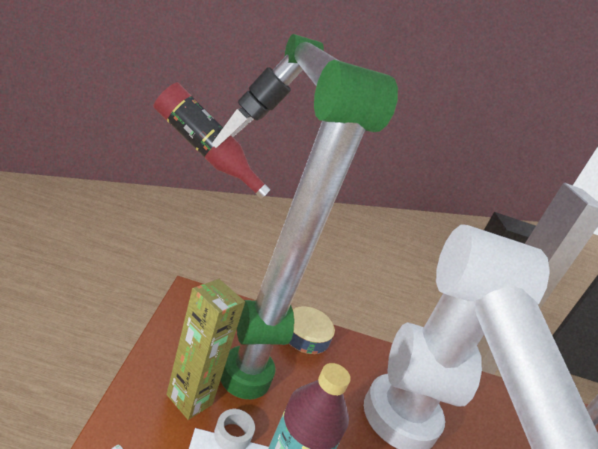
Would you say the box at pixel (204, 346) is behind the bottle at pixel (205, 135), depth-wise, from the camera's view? no
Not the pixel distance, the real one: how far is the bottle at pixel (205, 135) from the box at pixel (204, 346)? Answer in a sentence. The bottle at pixel (205, 135) and the box at pixel (204, 346) sit about 55.3 cm from each other.
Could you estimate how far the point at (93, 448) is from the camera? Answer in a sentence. From the viewpoint of this photo, the point at (93, 448) is 51.2 cm away.
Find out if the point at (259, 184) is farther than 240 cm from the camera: no
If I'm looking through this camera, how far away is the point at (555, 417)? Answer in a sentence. The distance between the camera and the point at (555, 417) comes out to 47.0 cm.
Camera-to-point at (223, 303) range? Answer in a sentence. The point at (223, 303) has a depth from the camera of 51.0 cm.
